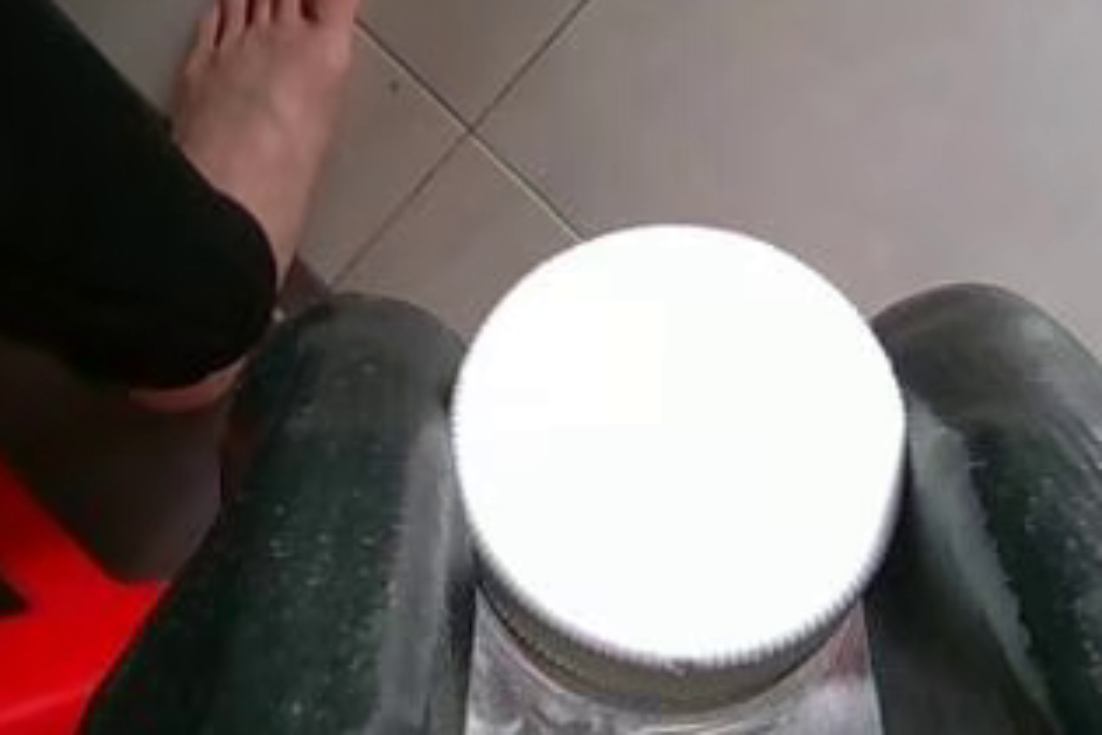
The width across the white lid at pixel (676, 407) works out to 26 millimeters.
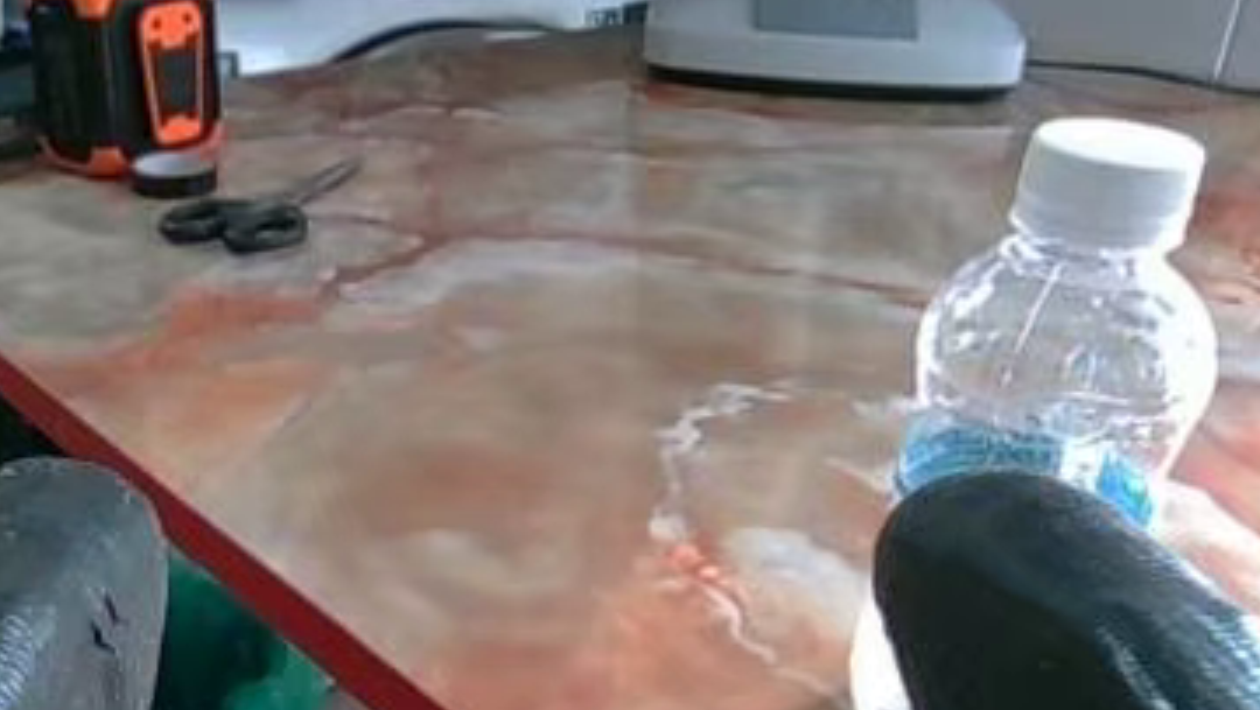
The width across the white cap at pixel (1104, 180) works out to 29 millimeters.
